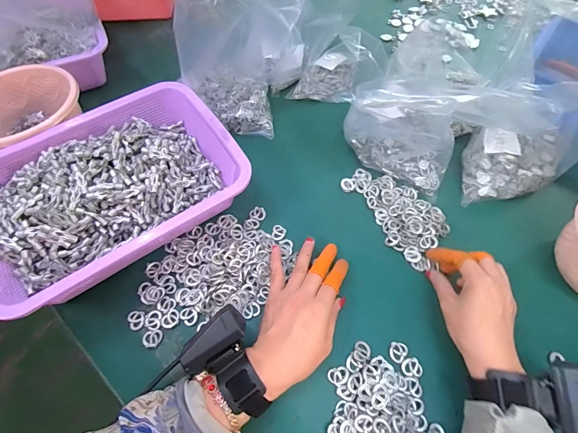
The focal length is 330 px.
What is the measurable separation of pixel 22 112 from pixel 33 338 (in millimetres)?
887

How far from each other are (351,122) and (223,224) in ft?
0.773

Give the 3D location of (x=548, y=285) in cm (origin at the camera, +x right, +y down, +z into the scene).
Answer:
(31.4, 8.2, 41.7)

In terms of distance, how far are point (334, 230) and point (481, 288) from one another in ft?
0.575

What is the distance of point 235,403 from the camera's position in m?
0.306

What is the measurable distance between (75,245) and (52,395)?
940mm

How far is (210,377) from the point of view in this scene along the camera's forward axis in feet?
1.057

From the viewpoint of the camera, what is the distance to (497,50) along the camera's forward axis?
1.942 feet

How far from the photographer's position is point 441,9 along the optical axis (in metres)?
0.672

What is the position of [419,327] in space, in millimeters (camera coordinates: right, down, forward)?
(148, 126, 389)

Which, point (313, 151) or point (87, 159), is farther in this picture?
point (313, 151)

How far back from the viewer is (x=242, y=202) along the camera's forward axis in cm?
45.3

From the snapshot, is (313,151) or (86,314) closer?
(86,314)

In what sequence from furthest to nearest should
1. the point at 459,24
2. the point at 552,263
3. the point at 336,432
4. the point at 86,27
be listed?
the point at 459,24, the point at 86,27, the point at 552,263, the point at 336,432

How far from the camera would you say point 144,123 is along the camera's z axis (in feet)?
1.462

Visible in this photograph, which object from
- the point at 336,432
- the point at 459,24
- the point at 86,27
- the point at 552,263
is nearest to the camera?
the point at 336,432

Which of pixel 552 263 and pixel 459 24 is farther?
pixel 459 24

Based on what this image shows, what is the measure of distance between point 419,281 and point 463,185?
0.162m

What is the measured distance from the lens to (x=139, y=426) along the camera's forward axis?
29.4cm

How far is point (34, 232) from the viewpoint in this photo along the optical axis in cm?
35.0

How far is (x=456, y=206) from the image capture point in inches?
18.49

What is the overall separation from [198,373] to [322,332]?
0.129 metres

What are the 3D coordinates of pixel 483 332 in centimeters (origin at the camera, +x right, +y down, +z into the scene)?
(18.8, 11.2, 33.3)
